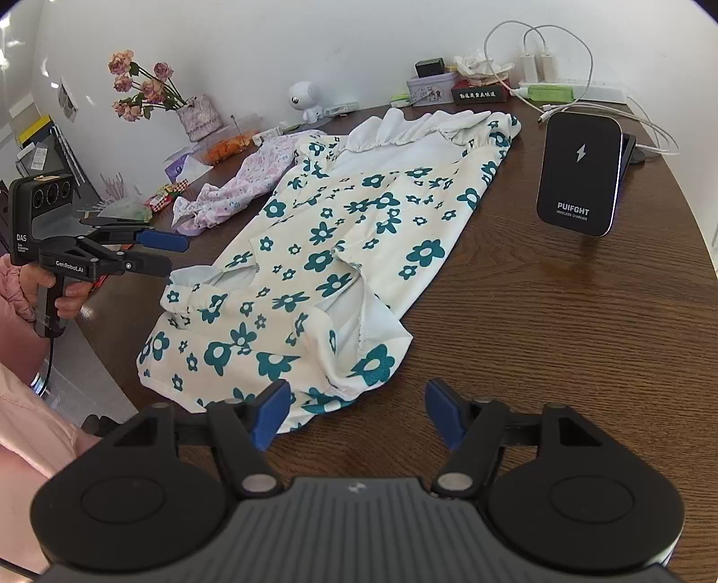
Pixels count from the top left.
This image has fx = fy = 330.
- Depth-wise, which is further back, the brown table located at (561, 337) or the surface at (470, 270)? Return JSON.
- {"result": "surface at (470, 270)"}
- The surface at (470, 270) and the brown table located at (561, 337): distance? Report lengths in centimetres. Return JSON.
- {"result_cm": 8.8}
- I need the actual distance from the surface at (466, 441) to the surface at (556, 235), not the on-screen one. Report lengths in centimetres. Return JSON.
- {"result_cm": 23.0}
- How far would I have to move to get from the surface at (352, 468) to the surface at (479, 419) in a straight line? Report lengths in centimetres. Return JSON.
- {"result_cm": 11.6}
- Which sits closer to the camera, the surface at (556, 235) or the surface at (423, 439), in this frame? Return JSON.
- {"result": "surface at (423, 439)"}
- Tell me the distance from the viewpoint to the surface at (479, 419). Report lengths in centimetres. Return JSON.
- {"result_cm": 8.0}
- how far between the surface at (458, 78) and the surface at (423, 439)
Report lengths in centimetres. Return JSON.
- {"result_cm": 68.5}
